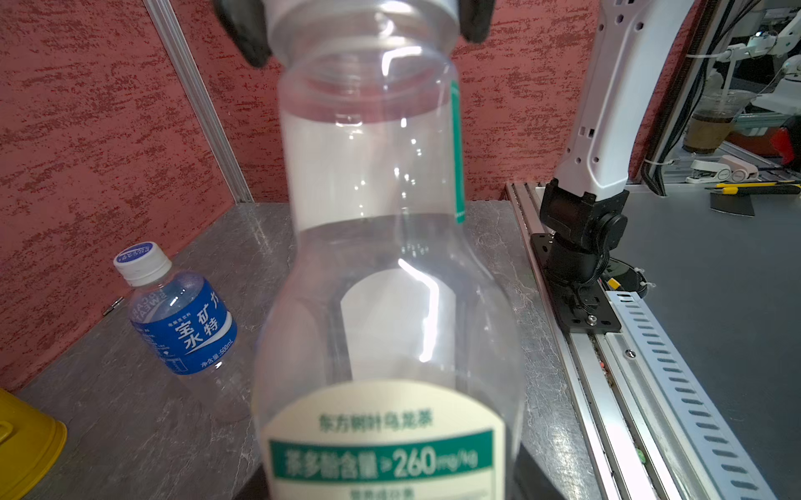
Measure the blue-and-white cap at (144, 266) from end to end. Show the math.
Real span ≈ 3.4 cm
Edge pixels: (129, 247), (155, 281)
Apparent span = √((155 - 129)² + (281 - 247)²) = 43 px
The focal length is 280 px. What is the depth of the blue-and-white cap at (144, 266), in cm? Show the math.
Depth = focal length × real span / apparent span = 280 × 3.4 / 43 = 22.1 cm
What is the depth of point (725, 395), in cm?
29.7
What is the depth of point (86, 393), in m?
0.369
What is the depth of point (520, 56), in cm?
55.3
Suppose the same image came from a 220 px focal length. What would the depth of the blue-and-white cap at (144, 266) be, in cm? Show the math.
Depth = focal length × real span / apparent span = 220 × 3.4 / 43 = 17.4 cm
